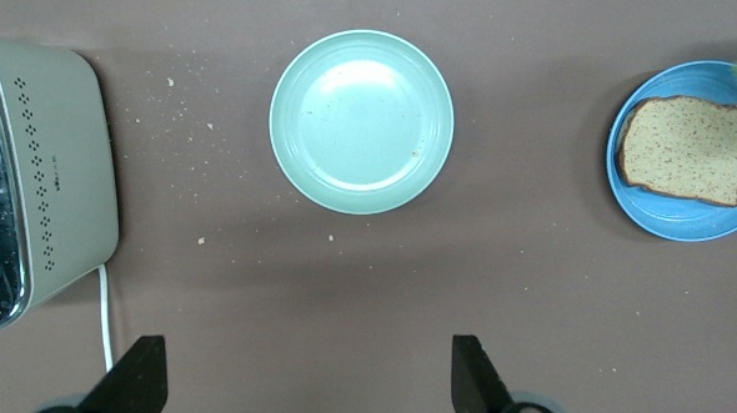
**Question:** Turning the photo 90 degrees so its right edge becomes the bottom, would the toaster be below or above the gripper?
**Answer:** above

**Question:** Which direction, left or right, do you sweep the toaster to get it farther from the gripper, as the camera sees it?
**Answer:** left

